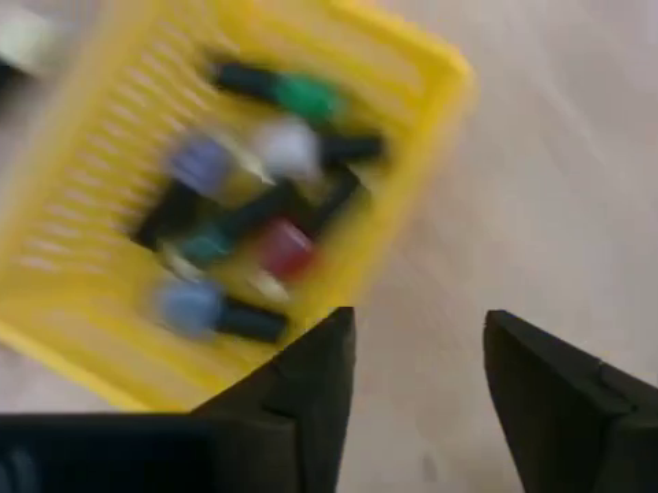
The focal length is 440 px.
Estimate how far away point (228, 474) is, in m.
0.038
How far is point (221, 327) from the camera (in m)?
0.185
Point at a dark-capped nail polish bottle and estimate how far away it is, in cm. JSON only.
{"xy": [202, 314], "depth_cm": 18.5}
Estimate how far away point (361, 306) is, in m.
0.200
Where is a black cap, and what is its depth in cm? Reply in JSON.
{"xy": [248, 321], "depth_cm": 18.4}
